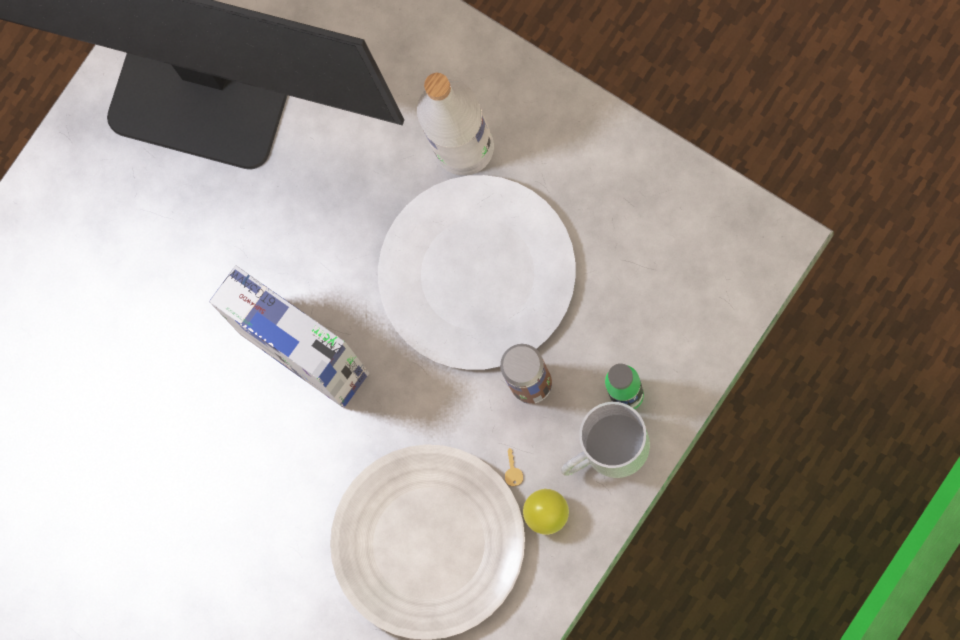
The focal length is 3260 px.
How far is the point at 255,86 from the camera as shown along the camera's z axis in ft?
13.370

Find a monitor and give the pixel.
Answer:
(213, 70)

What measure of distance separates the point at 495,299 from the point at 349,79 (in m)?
0.395

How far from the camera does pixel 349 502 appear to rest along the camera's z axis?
407.3 centimetres

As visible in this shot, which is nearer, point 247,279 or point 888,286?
point 247,279

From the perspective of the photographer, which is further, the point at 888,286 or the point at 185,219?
the point at 888,286

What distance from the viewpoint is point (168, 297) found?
13.678 ft

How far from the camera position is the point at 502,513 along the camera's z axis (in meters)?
4.054

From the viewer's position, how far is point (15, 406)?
4162 mm

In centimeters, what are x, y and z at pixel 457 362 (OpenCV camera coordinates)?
(-2.8, 5.3, 409.6)

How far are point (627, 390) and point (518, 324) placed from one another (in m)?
0.205

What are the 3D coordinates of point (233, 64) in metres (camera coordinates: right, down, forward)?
(-0.302, -0.313, 3.986)

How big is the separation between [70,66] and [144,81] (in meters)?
0.977

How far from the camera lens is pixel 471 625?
13.199 feet

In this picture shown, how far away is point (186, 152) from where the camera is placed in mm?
4196

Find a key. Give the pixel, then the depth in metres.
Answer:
[513, 472], 4.075 metres

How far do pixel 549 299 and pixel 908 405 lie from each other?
39.50 inches

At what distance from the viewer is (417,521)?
4.075 m

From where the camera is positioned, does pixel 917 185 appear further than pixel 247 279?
Yes
